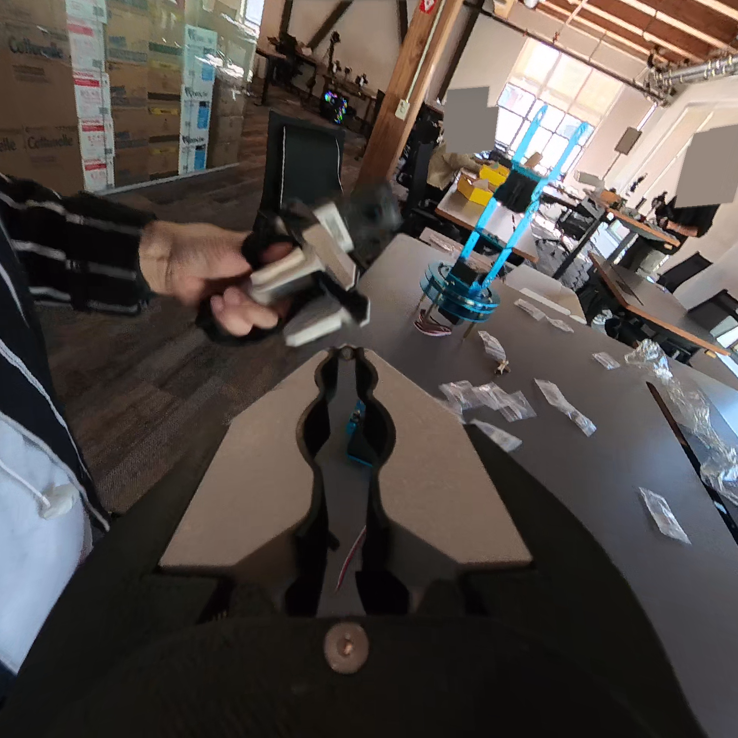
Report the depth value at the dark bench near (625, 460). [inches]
20.5

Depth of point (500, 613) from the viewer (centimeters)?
5.7

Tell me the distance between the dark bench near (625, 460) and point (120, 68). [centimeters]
329.0

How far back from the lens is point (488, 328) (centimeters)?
68.0

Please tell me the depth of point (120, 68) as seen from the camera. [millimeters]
2358

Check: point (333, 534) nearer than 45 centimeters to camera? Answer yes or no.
Yes.

